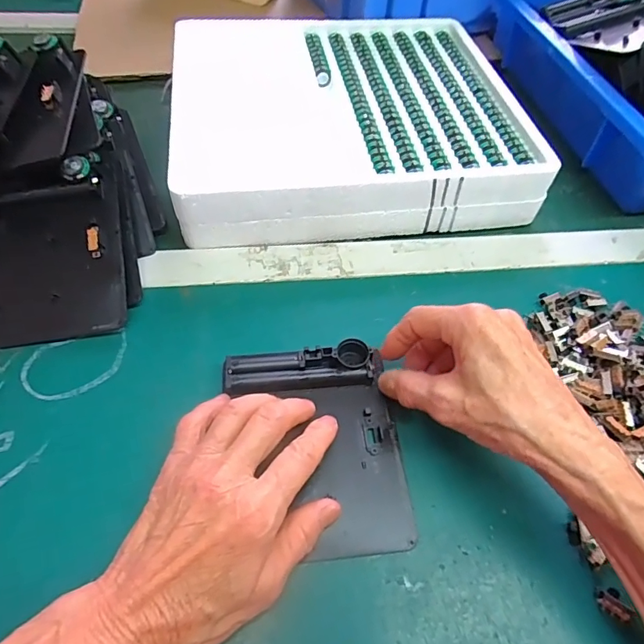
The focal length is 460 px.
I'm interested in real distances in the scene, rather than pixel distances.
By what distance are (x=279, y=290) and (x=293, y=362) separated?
7.4cm

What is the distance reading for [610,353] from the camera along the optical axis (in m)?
0.313

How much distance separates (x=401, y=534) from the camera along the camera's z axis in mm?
263

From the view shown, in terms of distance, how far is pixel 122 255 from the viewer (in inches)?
13.42

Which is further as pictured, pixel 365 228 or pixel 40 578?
pixel 365 228

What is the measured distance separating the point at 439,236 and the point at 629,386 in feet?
0.622

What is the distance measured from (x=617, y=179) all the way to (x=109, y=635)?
20.79 inches

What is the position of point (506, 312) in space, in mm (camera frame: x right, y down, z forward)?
(105, -5, 261)

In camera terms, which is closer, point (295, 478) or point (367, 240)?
point (295, 478)

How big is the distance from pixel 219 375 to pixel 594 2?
1.905ft

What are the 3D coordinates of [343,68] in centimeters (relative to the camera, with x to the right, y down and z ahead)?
(2.3, -26.4, 47.8)

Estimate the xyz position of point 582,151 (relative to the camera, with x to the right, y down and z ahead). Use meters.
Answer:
(0.272, -0.179, 0.480)

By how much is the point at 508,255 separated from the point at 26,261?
0.382m

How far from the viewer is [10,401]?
0.301 metres

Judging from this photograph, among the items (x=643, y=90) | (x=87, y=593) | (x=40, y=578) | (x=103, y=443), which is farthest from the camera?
(x=643, y=90)

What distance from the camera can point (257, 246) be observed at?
0.392 metres

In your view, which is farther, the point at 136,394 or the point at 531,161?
the point at 531,161

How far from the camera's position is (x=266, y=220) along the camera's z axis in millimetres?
373

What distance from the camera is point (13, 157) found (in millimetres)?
330

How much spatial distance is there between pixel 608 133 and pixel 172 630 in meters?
0.516

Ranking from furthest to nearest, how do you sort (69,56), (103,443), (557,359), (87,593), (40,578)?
(69,56), (557,359), (103,443), (40,578), (87,593)

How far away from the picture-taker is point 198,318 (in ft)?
1.116

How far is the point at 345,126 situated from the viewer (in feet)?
1.383
